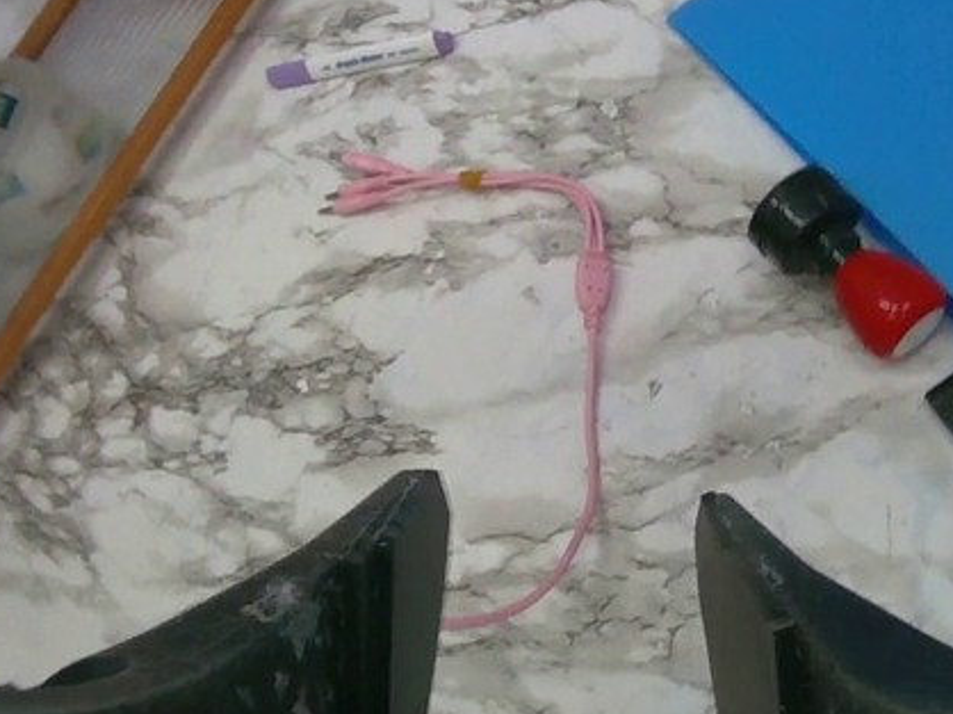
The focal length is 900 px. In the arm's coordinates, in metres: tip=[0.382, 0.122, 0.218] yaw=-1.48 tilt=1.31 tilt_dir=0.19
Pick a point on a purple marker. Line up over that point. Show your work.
Purple marker: pixel (432, 44)
Where the gripper would land: (786, 665)
Offset right in the image ≈ -0.155 m
Offset up in the image ≈ 0.335 m
Image right, in the arm's axes = (cos(yaw), sin(yaw)) = (cos(-1.48), sin(-1.48)) = (0.091, -0.996)
Image up, in the arm's axes = (-sin(yaw), cos(yaw)) = (0.996, 0.091)
Move = offset right × image right + offset up × image up = -0.155 × (0.091, -0.996) + 0.335 × (0.996, 0.091) = (0.320, 0.185) m
Target = tip + move = (0.382, 0.122) + (0.320, 0.185) = (0.702, 0.307) m
Distance to move = √(0.320² + 0.185²) = 0.370 m
Lined up before moving (within 0.02 m)? 0.370 ≥ 0.02, so no
